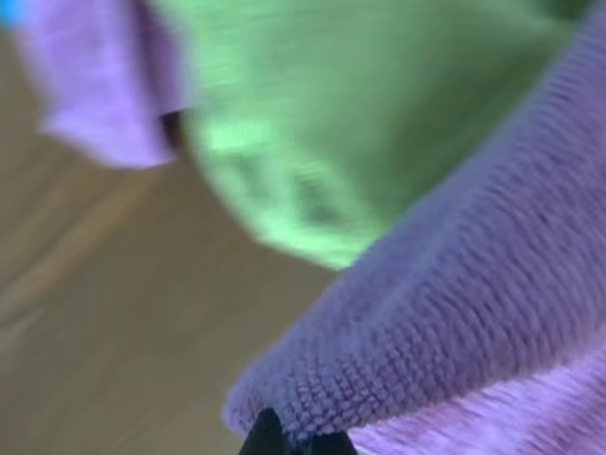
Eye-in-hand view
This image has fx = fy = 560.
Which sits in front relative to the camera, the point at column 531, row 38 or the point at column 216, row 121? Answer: point at column 531, row 38
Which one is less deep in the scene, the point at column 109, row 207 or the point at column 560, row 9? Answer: point at column 560, row 9
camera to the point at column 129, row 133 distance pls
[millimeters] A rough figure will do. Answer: 226
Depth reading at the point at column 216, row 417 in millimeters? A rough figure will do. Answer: 251
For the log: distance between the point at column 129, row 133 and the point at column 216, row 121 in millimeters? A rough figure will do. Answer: 37
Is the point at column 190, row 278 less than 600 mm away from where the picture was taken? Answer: yes
